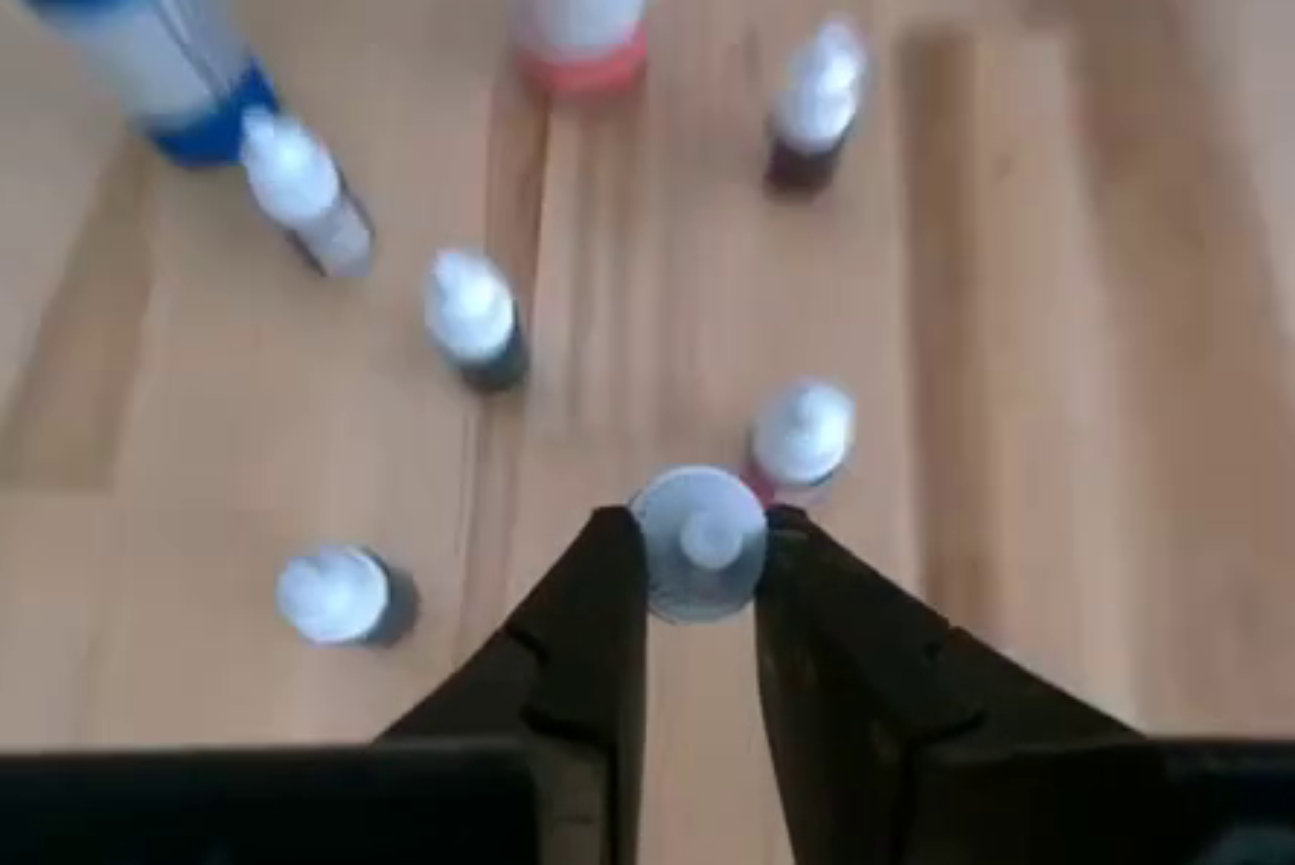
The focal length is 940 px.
(1) i wonder if the small bottle at column 298, row 187 is wider than 4 centimetres
Reply YES or NO.
Solution: NO.
(2) Judging from the image, how far is the small bottle at column 298, row 187 from the round whitish cap at column 330, row 583? Roughly is fine.
Solution: The real-world distance between the small bottle at column 298, row 187 and the round whitish cap at column 330, row 583 is approximately 8 centimetres.
(3) How much distance separates the camera from the round whitish cap at column 330, row 583? Roughly is fine.
Solution: The depth at the round whitish cap at column 330, row 583 is 16 centimetres.
